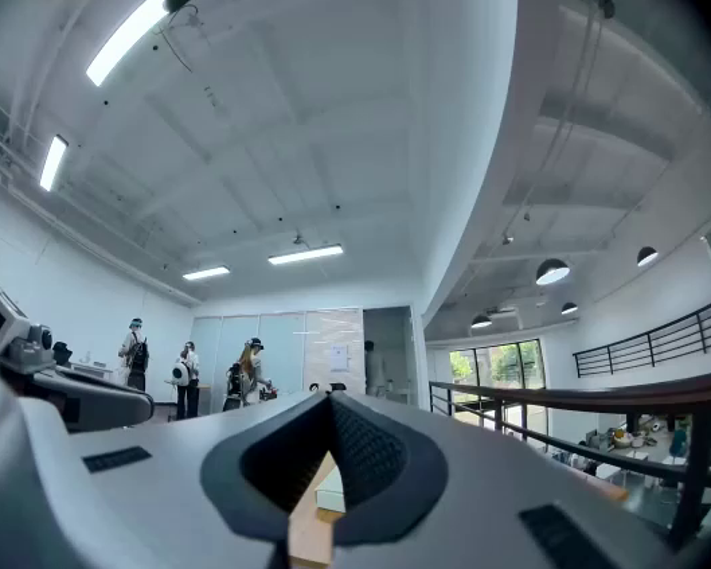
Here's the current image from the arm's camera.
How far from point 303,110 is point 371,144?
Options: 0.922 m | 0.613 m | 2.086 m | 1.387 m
0.922 m

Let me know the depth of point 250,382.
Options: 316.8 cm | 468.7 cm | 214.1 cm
214.1 cm

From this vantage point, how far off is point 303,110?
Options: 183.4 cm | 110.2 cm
183.4 cm

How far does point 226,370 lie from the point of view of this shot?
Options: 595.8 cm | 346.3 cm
346.3 cm

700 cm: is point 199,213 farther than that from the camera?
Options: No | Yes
No

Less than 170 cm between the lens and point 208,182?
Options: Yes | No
No

